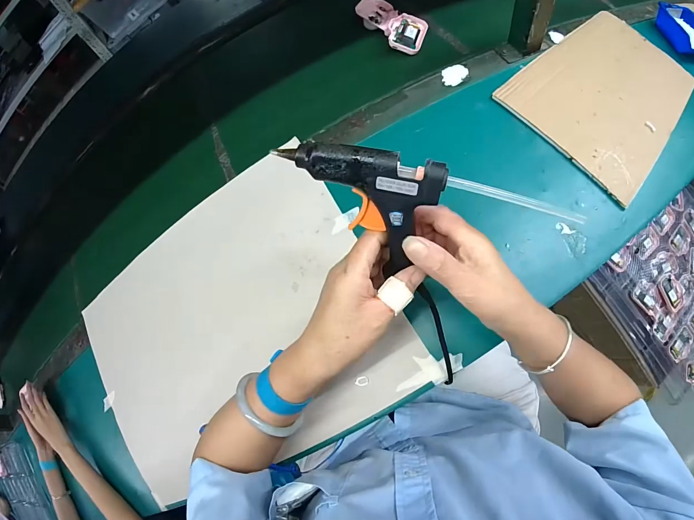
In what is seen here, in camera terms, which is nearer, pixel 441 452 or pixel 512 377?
pixel 441 452

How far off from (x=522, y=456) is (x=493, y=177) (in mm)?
315

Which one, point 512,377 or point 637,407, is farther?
point 512,377

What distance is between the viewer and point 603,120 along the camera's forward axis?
0.358m

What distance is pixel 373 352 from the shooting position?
14.66 inches

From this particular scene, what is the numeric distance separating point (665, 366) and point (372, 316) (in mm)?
750

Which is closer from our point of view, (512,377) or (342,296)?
(342,296)

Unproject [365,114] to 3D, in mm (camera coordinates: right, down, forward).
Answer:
(20, -201, 452)

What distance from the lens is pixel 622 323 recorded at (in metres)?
0.562

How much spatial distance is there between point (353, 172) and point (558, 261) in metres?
0.266

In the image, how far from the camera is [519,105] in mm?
393

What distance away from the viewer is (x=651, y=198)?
1.057ft

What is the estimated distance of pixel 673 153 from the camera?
12.59 inches

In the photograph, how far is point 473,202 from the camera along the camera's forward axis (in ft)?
1.259

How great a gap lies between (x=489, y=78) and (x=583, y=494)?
508mm

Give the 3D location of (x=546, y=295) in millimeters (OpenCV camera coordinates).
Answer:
(219, 42, 337)

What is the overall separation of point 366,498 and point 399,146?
391 mm

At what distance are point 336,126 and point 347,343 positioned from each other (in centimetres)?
31.7

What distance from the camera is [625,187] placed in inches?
13.15

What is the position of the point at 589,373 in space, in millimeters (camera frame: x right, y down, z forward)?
(218, 110, 249)

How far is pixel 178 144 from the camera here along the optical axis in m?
0.529
